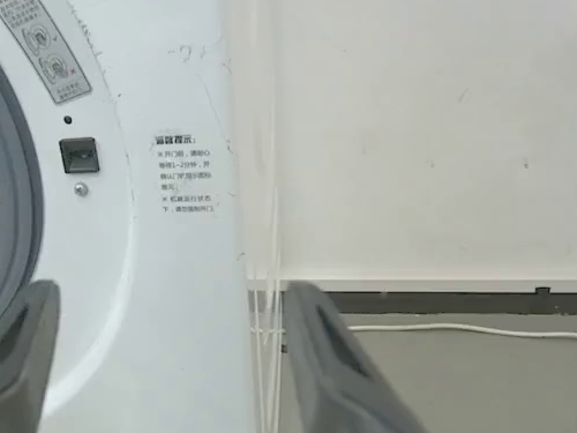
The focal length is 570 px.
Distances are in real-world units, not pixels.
(1) The spot at x=429, y=285 and the spot at x=525, y=177: distance?
Solution: They're about 8.1 inches apart.
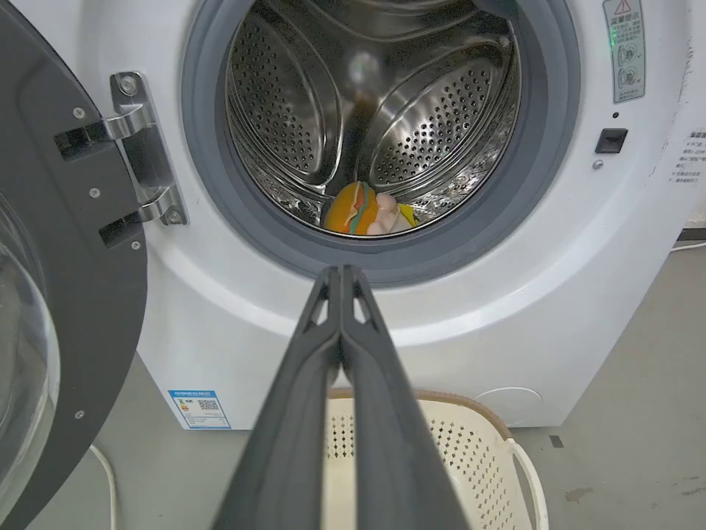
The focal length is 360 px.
(2) The spot at x=307, y=253 and the spot at x=639, y=245: distance?
Solution: They're about 13.5 inches apart.
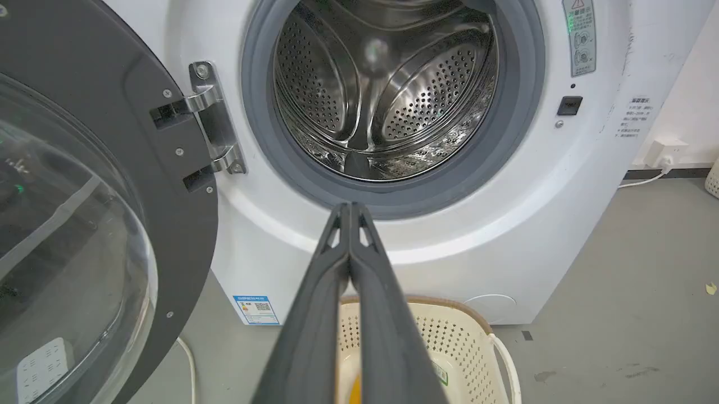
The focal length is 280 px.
(3) The spot at x=433, y=235 and the spot at x=91, y=123: distance?
Solution: They're about 16.5 inches apart.
